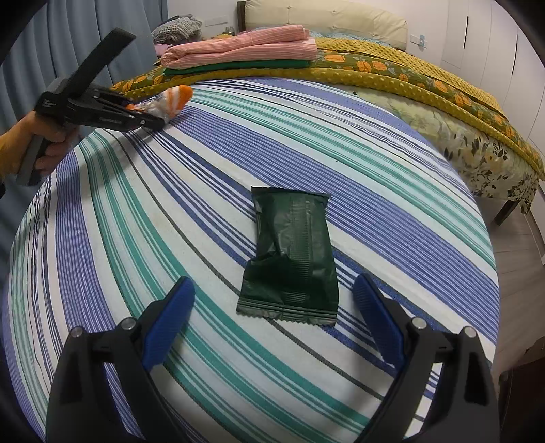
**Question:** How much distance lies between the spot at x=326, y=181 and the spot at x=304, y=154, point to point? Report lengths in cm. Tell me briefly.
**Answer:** The real-world distance between the spot at x=326, y=181 and the spot at x=304, y=154 is approximately 4.0 centimeters.

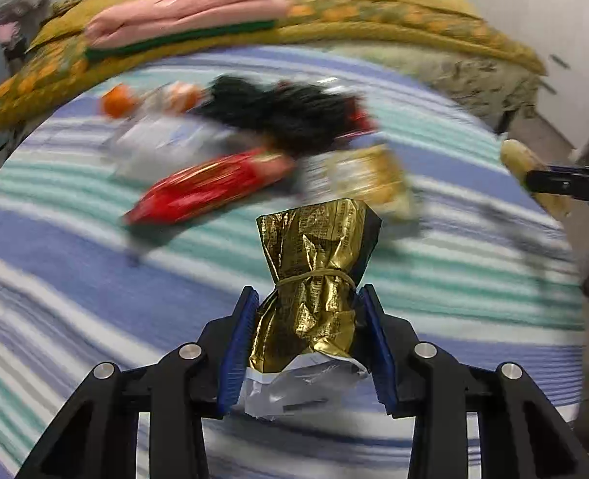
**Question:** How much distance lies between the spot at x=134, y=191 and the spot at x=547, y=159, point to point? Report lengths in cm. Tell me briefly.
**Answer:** The real-world distance between the spot at x=134, y=191 and the spot at x=547, y=159 is approximately 182.7 centimeters.

